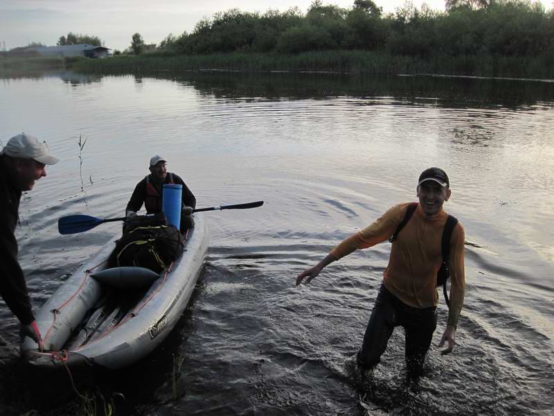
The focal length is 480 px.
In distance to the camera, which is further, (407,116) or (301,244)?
(407,116)

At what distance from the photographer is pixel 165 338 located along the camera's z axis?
5023mm

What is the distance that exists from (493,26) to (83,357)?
147 feet

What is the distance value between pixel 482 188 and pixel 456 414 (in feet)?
24.3

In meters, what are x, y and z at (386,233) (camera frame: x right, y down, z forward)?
(0.87, 0.20, 3.83)

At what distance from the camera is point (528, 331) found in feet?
17.4

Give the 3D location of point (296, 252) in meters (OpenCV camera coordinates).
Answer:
(0.30, 0.69, 7.63)

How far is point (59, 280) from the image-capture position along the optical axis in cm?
660

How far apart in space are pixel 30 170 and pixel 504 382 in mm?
4385

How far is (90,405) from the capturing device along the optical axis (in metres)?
3.79

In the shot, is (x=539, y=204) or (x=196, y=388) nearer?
(x=196, y=388)

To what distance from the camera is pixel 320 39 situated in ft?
183

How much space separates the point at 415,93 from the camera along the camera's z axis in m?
27.1

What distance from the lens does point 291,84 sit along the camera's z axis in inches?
1325

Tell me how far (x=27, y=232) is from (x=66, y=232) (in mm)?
2156

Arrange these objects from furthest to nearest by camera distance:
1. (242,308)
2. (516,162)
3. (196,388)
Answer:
(516,162) > (242,308) > (196,388)

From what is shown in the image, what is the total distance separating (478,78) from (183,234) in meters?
32.8

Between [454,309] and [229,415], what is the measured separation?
6.79 ft

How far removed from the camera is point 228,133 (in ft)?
56.2

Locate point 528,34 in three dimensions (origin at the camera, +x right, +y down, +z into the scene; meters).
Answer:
(19.53, -13.46, 37.56)

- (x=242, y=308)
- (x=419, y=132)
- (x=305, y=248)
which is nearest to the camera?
(x=242, y=308)

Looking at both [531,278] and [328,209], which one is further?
[328,209]

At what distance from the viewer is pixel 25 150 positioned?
3217 mm
